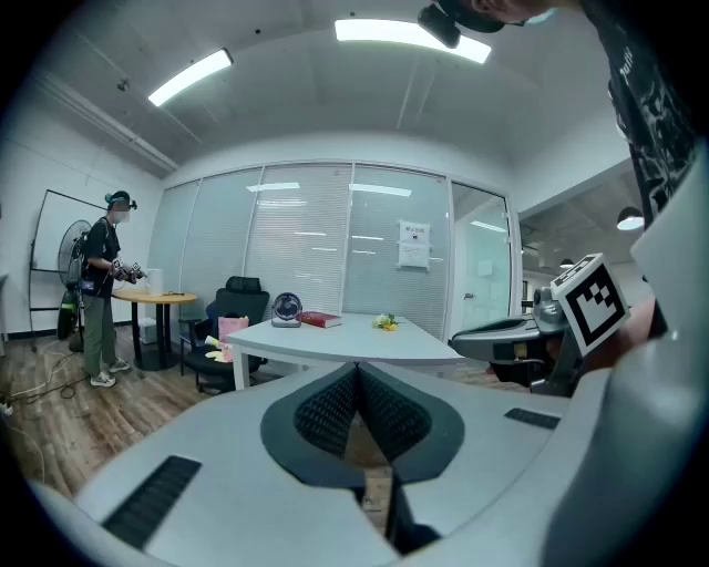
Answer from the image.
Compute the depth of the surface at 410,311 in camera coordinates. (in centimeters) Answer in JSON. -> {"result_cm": 163.5}
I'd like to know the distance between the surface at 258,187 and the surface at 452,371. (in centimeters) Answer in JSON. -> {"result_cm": 244.2}
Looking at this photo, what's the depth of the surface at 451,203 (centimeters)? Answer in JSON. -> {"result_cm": 164.9}
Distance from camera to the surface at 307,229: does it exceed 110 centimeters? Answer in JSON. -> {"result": true}
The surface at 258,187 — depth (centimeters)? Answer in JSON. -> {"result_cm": 169.1}
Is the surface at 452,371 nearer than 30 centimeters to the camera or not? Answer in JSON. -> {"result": false}
